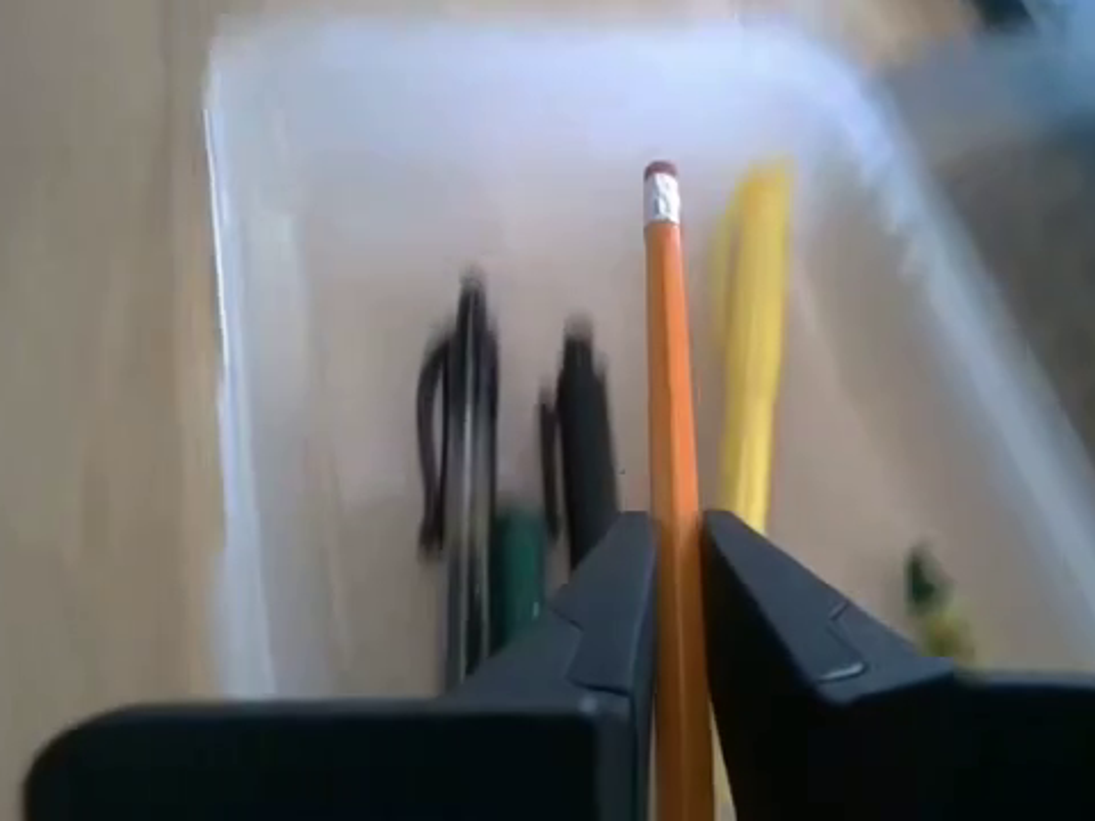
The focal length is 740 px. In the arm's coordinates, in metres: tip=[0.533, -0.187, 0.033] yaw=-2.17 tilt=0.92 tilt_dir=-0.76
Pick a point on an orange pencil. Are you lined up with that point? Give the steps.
Orange pencil: at (671, 721)
Going straight down, the gripper lands at: (623, 597)
Offset right in the image ≈ -0.007 m (as if seen from straight overhead; perspective puts the point's pixel right of the landing spot)
Offset up in the image ≈ -0.028 m
Image right, in the arm's axes = (cos(yaw), sin(yaw)) = (cos(-2.17), sin(-2.17)) = (-0.564, -0.826)
Image up, in the arm's axes = (-sin(yaw), cos(yaw)) = (0.826, -0.564)
Move = offset right × image right + offset up × image up = -0.007 × (-0.564, -0.826) + (-0.028) × (0.826, -0.564) = (-0.019, 0.022) m
Target = tip + move = (0.533, -0.187) + (-0.019, 0.022) = (0.514, -0.165) m
Length of the move = √((-0.019)² + 0.022²) = 0.029 m
Lined up (within 0.02 m)? 0.029 ≥ 0.02, so no
